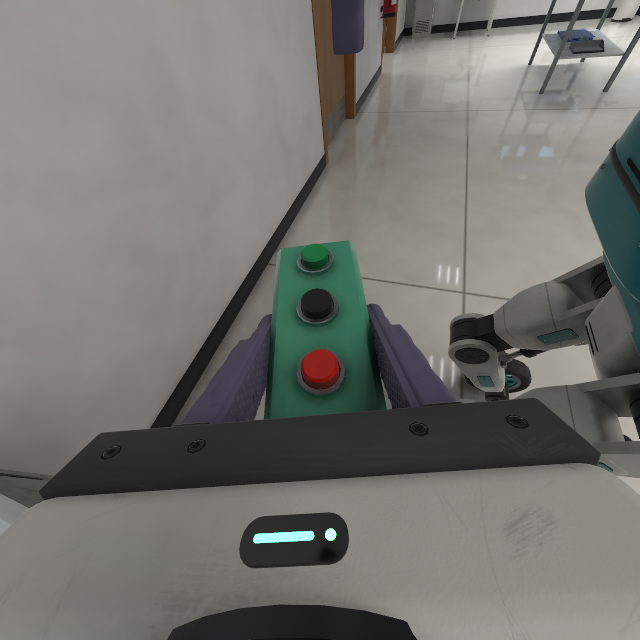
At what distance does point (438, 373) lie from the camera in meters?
1.14

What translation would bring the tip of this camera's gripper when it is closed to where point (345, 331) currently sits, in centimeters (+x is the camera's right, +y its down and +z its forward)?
(1.4, 0.4, -4.2)

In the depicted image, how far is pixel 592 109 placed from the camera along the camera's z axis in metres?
2.40

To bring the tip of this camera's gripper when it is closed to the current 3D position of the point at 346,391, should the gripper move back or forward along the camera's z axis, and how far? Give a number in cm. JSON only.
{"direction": "back", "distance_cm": 6.5}

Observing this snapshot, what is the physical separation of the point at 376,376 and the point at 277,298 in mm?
87

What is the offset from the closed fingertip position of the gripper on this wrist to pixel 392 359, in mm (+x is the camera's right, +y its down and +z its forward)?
(32, 15, -85)

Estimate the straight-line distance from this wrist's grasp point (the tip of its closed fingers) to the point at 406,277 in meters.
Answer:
1.37

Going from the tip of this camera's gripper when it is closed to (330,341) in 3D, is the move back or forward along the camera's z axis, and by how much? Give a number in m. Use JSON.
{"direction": "back", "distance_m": 0.045}

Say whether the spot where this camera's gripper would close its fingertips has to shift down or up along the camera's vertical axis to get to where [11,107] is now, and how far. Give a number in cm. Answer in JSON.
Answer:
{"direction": "up", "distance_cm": 43.4}

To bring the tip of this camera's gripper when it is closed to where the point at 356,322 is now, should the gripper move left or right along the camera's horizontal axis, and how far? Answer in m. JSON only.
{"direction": "right", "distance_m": 0.022}

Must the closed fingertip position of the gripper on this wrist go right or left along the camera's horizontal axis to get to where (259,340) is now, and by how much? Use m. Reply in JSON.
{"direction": "left", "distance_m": 0.038}

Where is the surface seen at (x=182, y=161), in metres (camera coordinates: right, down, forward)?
(-0.488, -0.563, 0.949)

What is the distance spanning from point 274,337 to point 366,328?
0.192 feet

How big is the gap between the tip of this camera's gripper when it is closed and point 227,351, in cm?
121.0

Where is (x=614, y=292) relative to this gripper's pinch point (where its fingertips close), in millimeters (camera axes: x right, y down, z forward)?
(464, -46, 214)

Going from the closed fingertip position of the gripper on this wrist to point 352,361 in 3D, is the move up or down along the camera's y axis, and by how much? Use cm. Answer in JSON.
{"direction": "down", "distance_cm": 2.1}

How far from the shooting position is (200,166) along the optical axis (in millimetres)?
1030

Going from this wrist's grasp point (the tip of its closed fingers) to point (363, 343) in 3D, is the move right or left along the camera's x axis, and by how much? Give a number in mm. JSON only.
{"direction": "right", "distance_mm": 24}

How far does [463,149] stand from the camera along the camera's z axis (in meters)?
2.23

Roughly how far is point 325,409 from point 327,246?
13.2 cm
